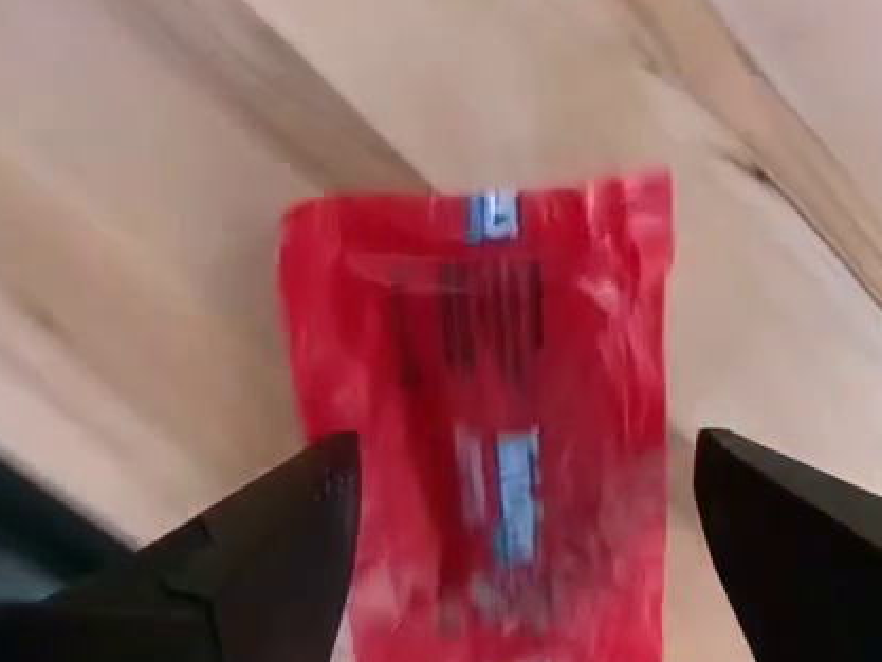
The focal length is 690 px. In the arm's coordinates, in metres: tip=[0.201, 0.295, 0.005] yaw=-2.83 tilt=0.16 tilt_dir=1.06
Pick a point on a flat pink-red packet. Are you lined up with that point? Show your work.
Flat pink-red packet: at (481, 426)
Spot straight below the gripper: (540, 451)
Error right in the image ≈ -0.009 m
Error up in the image ≈ 0.004 m
Image right, in the arm's axes = (cos(yaw), sin(yaw)) = (cos(-2.83), sin(-2.83)) = (-0.952, -0.307)
Image up, in the arm's axes = (-sin(yaw), cos(yaw)) = (0.307, -0.952)
Move = error right × image right + error up × image up = -0.009 × (-0.952, -0.307) + 0.004 × (0.307, -0.952) = (0.010, -0.001) m
Goal = tip + move = (0.201, 0.295) + (0.010, -0.001) = (0.211, 0.294) m
Distance to move = √(0.010² + (-0.001)²) = 0.010 m
Lined up (within 0.02 m)? 0.010 < 0.02, so yes
